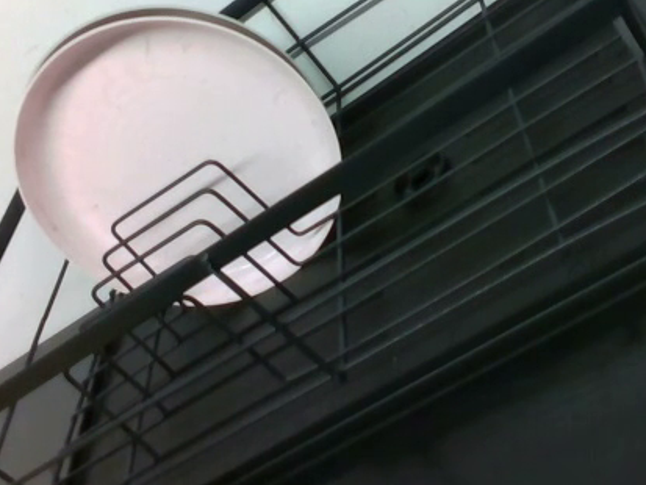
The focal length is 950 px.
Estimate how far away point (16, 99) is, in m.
0.715
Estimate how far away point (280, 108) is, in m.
0.564
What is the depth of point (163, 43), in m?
0.538
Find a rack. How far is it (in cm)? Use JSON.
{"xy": [534, 169], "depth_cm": 51.0}
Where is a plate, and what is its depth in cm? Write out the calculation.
Location: (150, 99)
Edge pixels: (31, 210), (279, 50)
Size in pixels = sqrt((279 - 31)^2 + (210 - 50)^2) = 295 px
Physical size ≈ 18.4 cm
Distance from the camera = focal length * physical size / size in pixels = 950 * 18.4 / 295 = 59.3 cm
